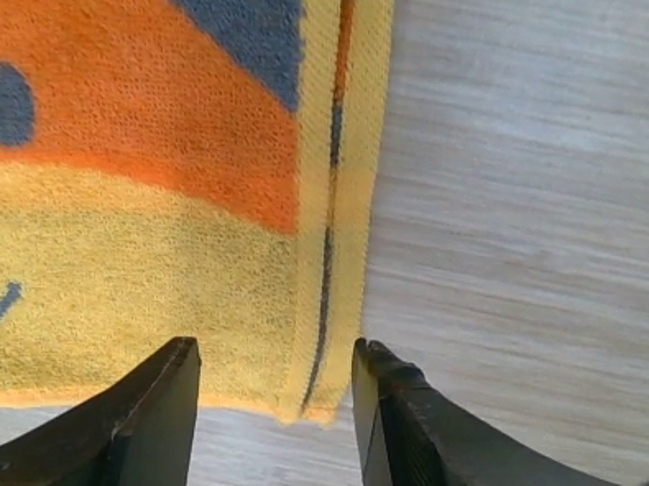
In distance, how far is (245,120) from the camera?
15.8 cm

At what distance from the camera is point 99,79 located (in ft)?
0.504

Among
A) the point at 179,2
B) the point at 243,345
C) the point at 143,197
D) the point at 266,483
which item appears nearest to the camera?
the point at 179,2

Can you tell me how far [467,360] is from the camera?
0.194 m

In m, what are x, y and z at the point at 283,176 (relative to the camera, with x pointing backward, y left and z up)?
(-0.164, 0.011, 0.017)

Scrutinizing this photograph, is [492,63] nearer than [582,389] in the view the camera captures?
Yes

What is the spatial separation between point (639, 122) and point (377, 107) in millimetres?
63

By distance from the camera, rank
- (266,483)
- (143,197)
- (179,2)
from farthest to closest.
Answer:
(266,483) → (143,197) → (179,2)

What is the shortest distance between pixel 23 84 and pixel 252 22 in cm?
5.8

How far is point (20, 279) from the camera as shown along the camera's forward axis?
0.181m

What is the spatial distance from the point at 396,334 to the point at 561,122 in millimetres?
73

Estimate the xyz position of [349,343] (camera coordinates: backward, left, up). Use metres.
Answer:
(-0.192, -0.007, -0.030)

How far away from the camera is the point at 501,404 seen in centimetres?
20.2

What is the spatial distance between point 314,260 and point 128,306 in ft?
0.186

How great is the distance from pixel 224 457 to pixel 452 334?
0.092m

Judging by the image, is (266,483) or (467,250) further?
(266,483)

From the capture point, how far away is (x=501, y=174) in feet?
0.548

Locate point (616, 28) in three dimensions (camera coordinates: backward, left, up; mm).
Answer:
(-150, -65, 48)

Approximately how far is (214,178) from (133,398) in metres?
0.076

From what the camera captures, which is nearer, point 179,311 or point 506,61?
point 506,61

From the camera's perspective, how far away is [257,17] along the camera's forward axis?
0.148m

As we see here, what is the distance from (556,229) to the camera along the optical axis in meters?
0.173

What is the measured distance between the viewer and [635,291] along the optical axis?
180 millimetres
